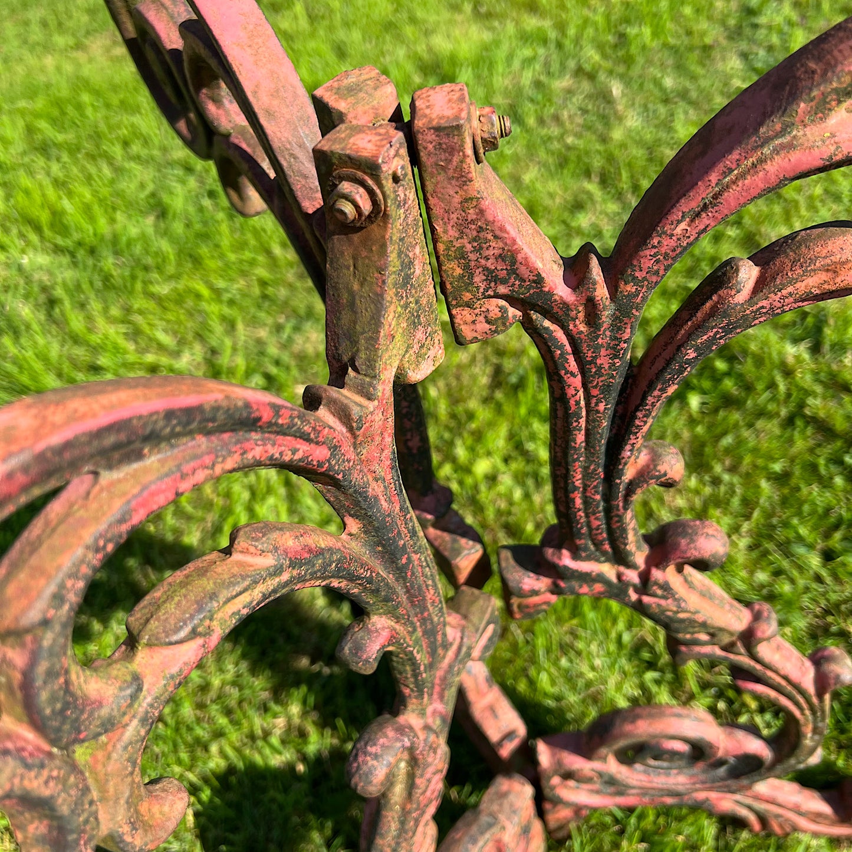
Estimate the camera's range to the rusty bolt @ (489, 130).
roughly 48.4 cm
